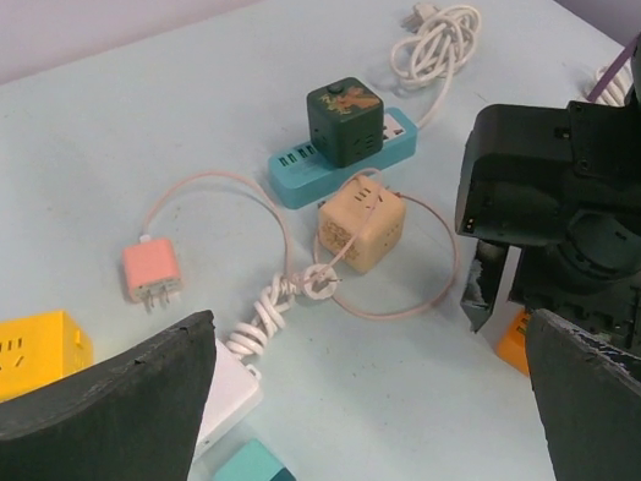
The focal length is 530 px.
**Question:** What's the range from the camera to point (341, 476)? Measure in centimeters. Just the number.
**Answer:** 38.1

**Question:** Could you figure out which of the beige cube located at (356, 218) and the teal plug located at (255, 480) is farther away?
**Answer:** beige cube

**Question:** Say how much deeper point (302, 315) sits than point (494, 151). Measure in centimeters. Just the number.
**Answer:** 22.0

